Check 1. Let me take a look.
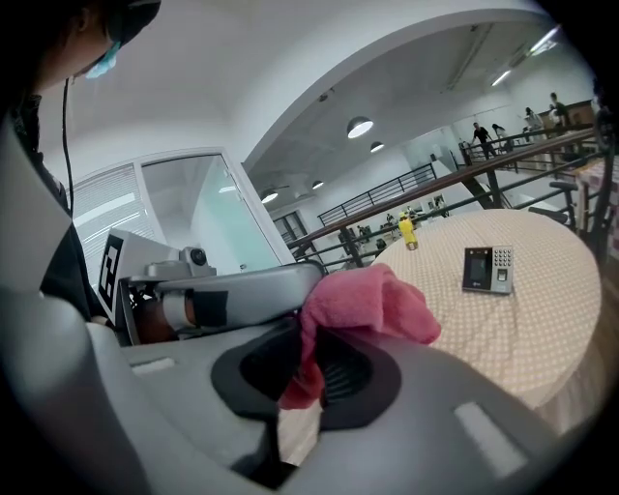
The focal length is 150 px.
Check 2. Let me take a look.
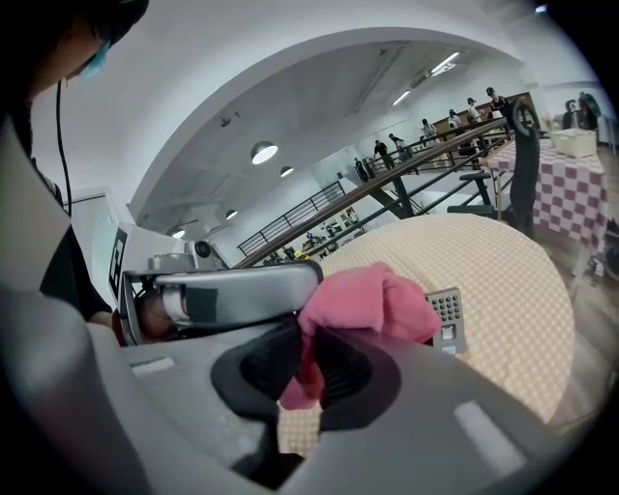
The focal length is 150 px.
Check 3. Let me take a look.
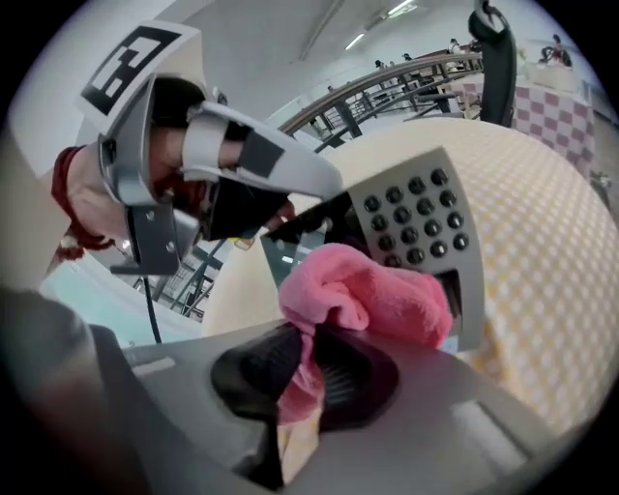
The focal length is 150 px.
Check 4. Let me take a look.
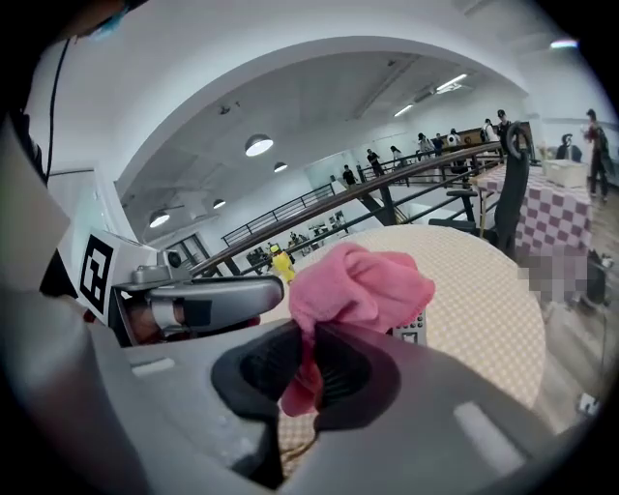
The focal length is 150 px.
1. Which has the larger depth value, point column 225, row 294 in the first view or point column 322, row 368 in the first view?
Point column 322, row 368 in the first view
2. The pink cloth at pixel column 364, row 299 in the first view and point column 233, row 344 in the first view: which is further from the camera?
The pink cloth at pixel column 364, row 299 in the first view
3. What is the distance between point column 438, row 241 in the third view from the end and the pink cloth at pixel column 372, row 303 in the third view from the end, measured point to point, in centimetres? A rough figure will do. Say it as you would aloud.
Forty-seven centimetres
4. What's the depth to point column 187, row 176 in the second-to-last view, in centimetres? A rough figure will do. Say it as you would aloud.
Seven centimetres
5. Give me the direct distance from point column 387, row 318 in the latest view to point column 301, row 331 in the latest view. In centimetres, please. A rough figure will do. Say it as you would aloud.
Six centimetres
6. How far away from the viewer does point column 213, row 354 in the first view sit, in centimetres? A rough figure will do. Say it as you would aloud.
Five centimetres
